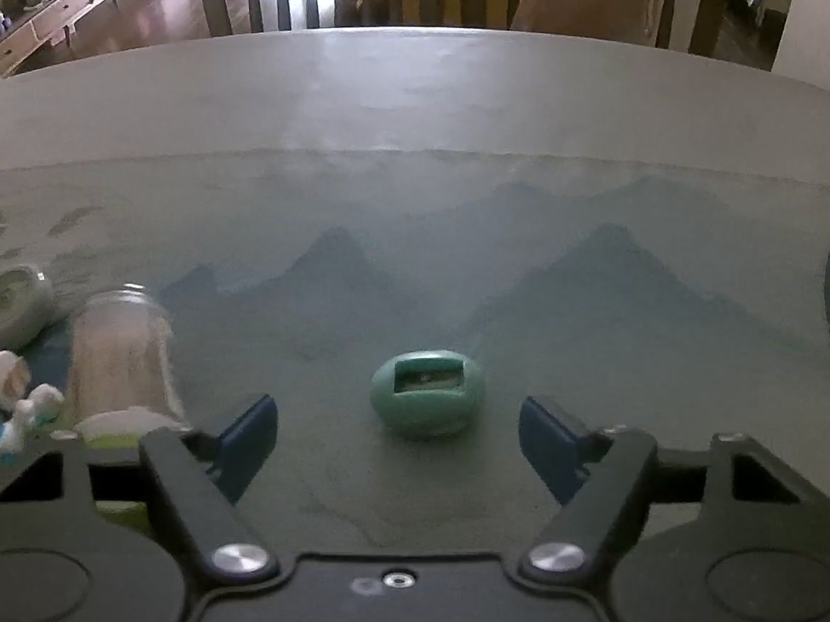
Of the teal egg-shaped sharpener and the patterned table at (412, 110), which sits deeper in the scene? patterned table
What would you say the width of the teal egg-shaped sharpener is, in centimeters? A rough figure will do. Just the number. 4
